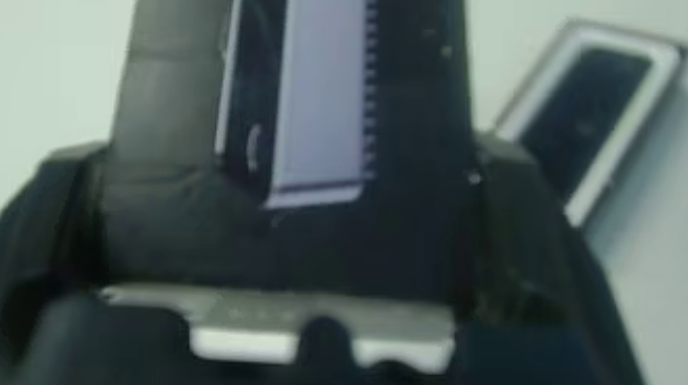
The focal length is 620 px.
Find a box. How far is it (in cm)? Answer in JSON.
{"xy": [295, 150], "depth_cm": 9.7}
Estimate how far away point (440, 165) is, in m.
0.10
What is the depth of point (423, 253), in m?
0.09
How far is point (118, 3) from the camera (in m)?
0.42
